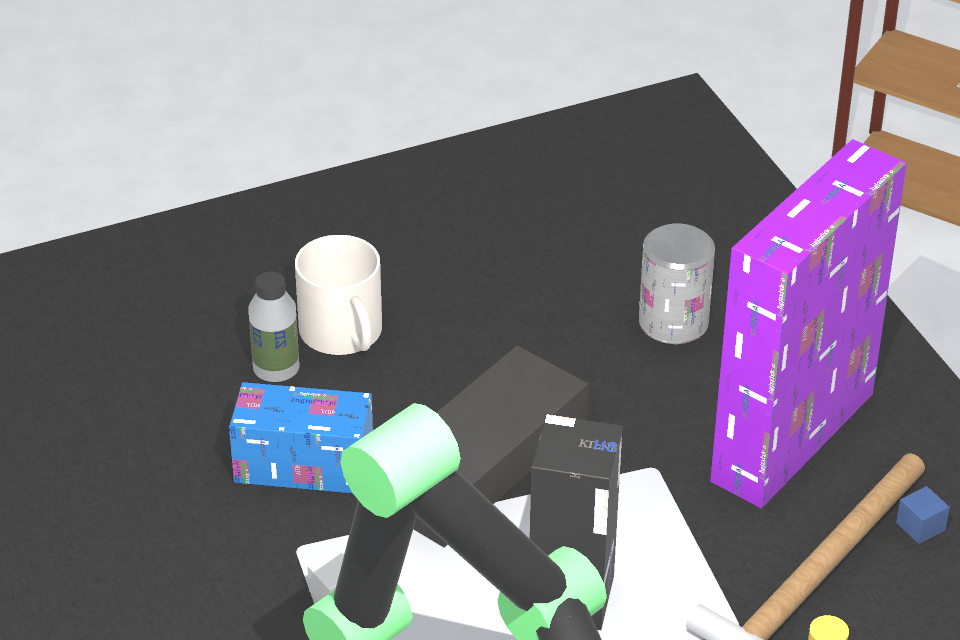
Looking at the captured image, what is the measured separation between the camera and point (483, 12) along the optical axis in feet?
13.96

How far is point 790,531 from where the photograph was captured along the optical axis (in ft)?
7.83

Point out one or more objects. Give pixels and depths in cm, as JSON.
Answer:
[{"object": "can", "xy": [676, 283], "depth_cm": 252.8}]

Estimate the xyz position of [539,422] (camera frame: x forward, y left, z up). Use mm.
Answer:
(2420, -58, -101)

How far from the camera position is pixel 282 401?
2.41 m

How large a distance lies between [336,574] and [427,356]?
35.5 centimetres

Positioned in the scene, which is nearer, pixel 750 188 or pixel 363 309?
pixel 363 309

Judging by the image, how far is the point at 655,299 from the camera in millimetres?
2554

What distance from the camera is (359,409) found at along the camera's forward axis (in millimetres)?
2401

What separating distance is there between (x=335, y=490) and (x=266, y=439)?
0.295 feet

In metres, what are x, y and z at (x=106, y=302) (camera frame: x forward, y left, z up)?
(2.637, 0.400, 0.019)

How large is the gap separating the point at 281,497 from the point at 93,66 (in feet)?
6.14

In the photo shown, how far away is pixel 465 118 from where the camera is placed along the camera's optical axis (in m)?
4.03

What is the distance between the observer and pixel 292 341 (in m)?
2.52

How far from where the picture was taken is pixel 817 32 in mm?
4213

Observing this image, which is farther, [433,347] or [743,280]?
[433,347]

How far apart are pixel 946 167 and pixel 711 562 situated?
1.71 metres

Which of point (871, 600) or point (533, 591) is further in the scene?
point (871, 600)
